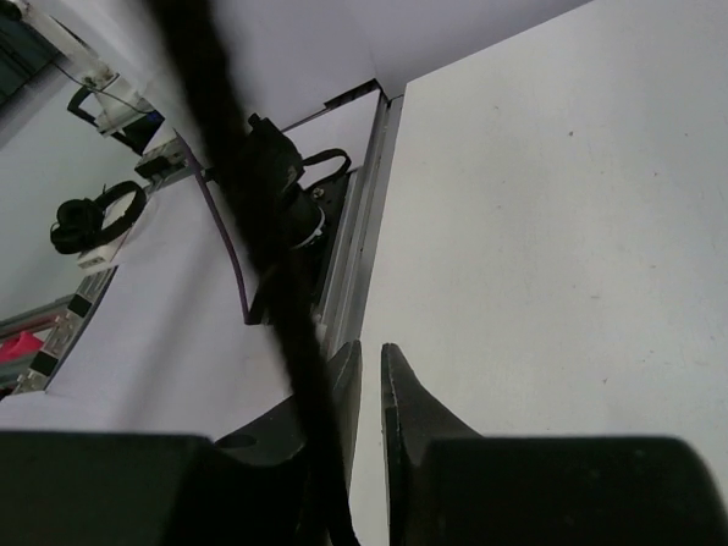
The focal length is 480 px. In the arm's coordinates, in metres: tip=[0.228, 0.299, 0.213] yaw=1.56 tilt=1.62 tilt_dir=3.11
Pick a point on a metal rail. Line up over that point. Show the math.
Metal rail: pixel (354, 244)
Spot straight below the gripper: (522, 530)
Offset right in the image ≈ -0.134 m
Offset up in the image ≈ 0.320 m
Image right, in the arm's axes = (cos(yaw), sin(yaw)) = (cos(1.56), sin(1.56)) = (0.011, 1.000)
Image up, in the arm's axes = (-sin(yaw), cos(yaw)) = (-1.000, 0.011)
Move = offset right · image right + offset up · image up = -0.134 · (0.011, 1.000) + 0.320 · (-1.000, 0.011) = (-0.321, -0.130) m
New position = tip + move = (0.228, 0.299) + (-0.321, -0.130) = (-0.093, 0.169) m
Length of the move = √((-0.321)² + (-0.130)²) = 0.346 m
Lined up before moving (within 0.02 m)? 0.346 ≥ 0.02, so no
